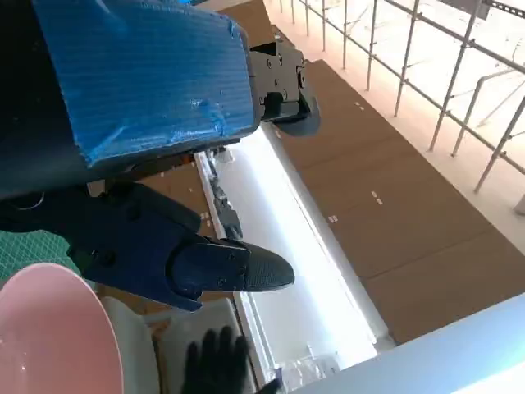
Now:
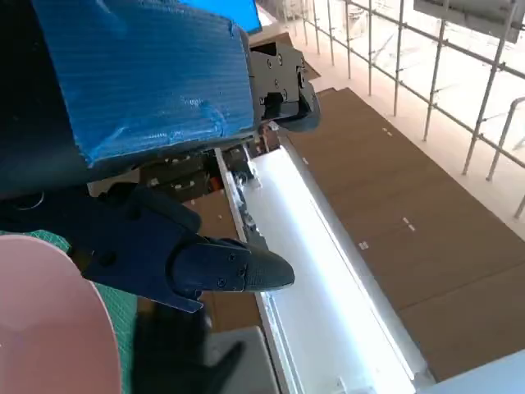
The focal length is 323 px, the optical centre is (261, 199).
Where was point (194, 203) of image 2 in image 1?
[164, 175]
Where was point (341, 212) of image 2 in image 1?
[312, 185]
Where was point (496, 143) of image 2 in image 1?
[462, 120]
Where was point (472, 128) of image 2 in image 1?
[441, 105]
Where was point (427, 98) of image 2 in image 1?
[399, 74]
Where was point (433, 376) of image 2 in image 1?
[393, 340]
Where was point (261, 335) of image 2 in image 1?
[231, 306]
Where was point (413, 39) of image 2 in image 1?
[388, 12]
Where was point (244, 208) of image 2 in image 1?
[215, 181]
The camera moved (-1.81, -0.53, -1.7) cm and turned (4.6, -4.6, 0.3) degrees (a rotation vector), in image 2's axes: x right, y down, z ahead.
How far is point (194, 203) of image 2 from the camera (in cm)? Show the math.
In image 1: (164, 175)
Lens distortion: small
With the camera's turn undone = (164, 175) rotated by (-4.6, 4.6, -0.3) degrees = (192, 202)
Disparity in x = 192 - 194 = -2 px, too small to triangulate
Depth by eye: about 273.4 cm
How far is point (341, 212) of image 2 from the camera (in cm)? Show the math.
In image 1: (312, 185)
Lens distortion: small
With the camera's turn undone = (312, 185) rotated by (-4.6, 4.6, -0.3) degrees = (339, 211)
Disparity in x = 339 - 341 = -2 px, too small to triangulate
Depth by eye: about 248.3 cm
